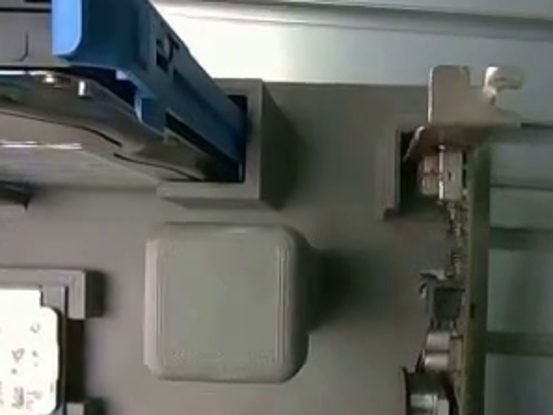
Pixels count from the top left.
- How far from the camera would you say the spot at pixel (350, 67) is?
- The spot at pixel (350, 67) has a depth from the camera of 281 mm.
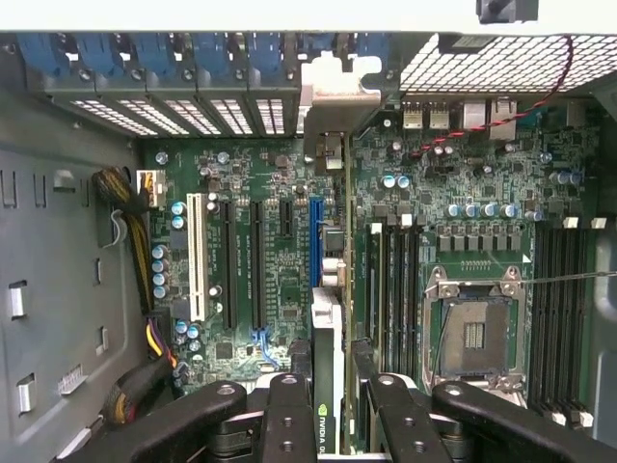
- How far from the camera would you say the spot at pixel (392, 13) is?
- The spot at pixel (392, 13) has a depth from the camera of 113 mm.
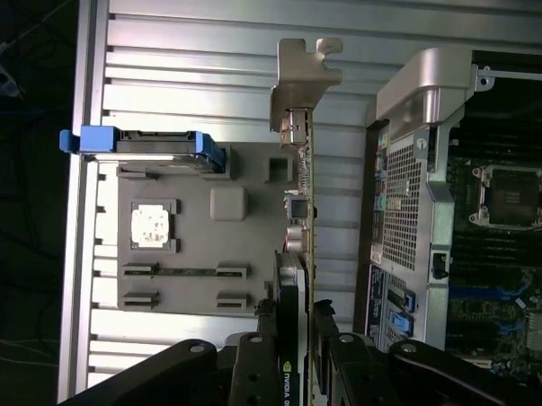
- How far from the camera would you say the spot at pixel (176, 243) is?
- The spot at pixel (176, 243) has a depth from the camera of 422 mm.
